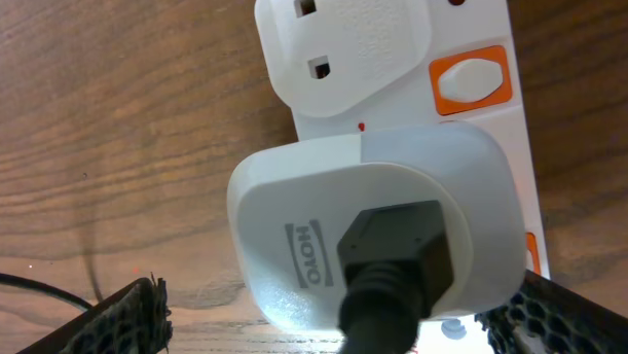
Q: Would the socket @ column 474, row 29 be more than 4.8 cm from the camera in this shot? Yes or no?
A: yes
Q: Would the spot at pixel column 194, row 118 be more than 10 cm from the camera in this shot? Yes or no?
A: yes
Q: Would the spot at pixel column 601, row 333 be more than 10 cm from the camera in this shot? Yes or no?
A: no
Q: Would the spot at pixel column 369, row 207 be more than 20 cm from the camera in this shot? Yes or no?
A: no
Q: Would the spot at pixel column 71, row 97 be more than 7 cm from the camera in this shot? Yes or no?
A: yes
Q: Would the spot at pixel column 29, row 180 be more than 14 cm from the camera in this shot? Yes or no?
A: yes
Q: Which has the lower depth value, the spot at pixel column 210, row 309 or the spot at pixel column 513, row 120?
A: spot at pixel column 513, row 120
Q: Tell me how far it is between the socket @ column 474, row 29 and the spot at pixel column 369, row 207. Report lengths in cm. No need to be exact. Number only.
A: 6
